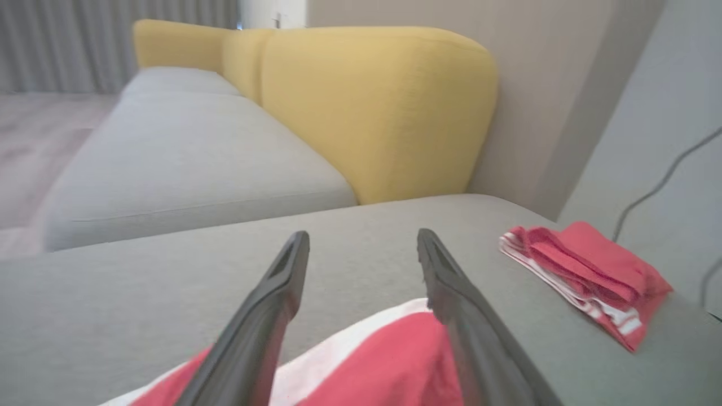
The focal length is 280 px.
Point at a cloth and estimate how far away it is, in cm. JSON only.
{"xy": [605, 281], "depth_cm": 30.0}
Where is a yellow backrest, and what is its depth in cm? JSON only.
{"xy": [379, 91], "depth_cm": 59.2}
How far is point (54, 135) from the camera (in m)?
1.535
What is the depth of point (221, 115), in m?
0.885
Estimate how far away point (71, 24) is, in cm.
229.2
